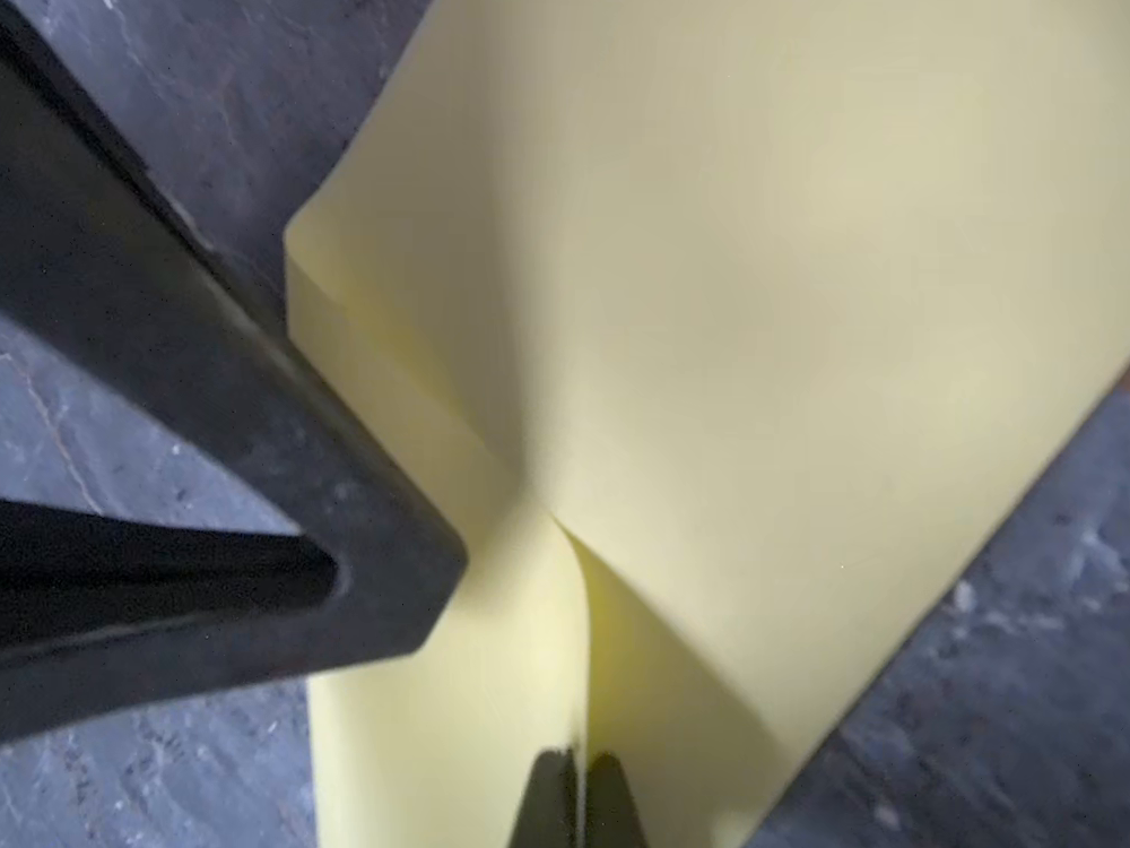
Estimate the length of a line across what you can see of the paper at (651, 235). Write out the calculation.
Real span ≈ 9.8 cm
Opposite edges: (412, 42), (1000, 518)
Apparent span = √((1000 − 412)² + (518 − 42)²) = 757 px
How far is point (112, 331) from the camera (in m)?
0.062
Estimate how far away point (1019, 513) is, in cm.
8.4
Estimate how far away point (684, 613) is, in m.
0.095
